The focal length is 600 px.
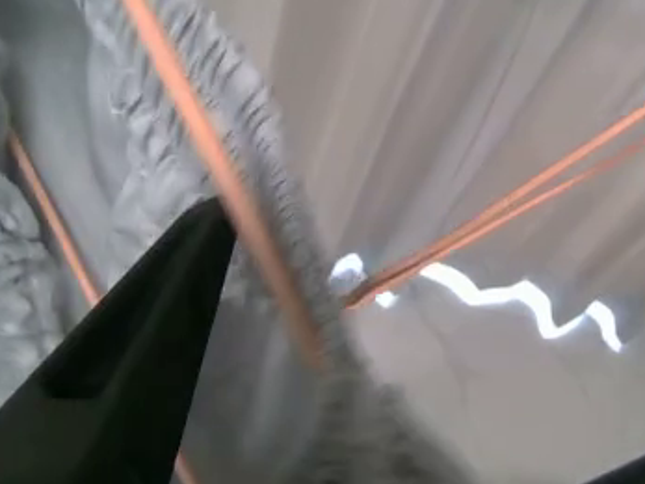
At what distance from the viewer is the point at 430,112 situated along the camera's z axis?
36.82 inches

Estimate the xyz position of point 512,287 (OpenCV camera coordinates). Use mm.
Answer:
(436, 105, 1337)

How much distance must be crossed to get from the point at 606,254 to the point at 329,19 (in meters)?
0.747

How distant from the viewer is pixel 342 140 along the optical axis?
1027 mm

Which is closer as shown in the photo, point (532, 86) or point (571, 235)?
point (532, 86)

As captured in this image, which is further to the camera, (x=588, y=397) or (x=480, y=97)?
(x=588, y=397)

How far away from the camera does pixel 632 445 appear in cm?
123.5

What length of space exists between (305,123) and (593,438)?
2.930 feet

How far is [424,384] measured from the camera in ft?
3.926

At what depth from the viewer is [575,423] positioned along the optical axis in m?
1.232

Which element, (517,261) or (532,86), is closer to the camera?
(532,86)

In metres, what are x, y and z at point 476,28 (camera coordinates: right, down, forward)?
(0.217, -0.302, 0.815)

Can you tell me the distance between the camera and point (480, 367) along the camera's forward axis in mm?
1249

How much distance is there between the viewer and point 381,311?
126.8 cm

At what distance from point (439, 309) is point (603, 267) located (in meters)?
0.366

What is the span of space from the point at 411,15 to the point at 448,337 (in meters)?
0.703

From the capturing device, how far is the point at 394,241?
3.937 feet

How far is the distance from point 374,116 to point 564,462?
802mm

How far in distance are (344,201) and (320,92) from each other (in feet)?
0.781

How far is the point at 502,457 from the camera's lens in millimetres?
1153

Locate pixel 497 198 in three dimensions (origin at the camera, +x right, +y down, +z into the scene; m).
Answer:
(0.323, -0.082, 1.075)

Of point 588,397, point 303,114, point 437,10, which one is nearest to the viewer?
point 437,10

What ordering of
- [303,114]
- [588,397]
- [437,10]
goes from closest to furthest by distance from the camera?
[437,10], [303,114], [588,397]
